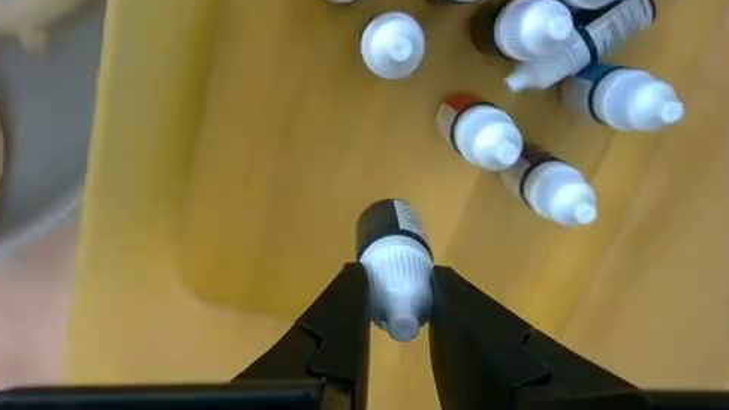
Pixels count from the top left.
which one closer to camera, the spot at pixel x=716, y=145 or the spot at pixel x=389, y=68? The spot at pixel x=389, y=68
Say how far the spot at pixel x=716, y=145 is from the round plate at x=33, y=132. (Unit: metres) 0.249 metres
How far away does the round plate at x=33, y=132 sit from the point where this was shot, in metres? 0.163 metres
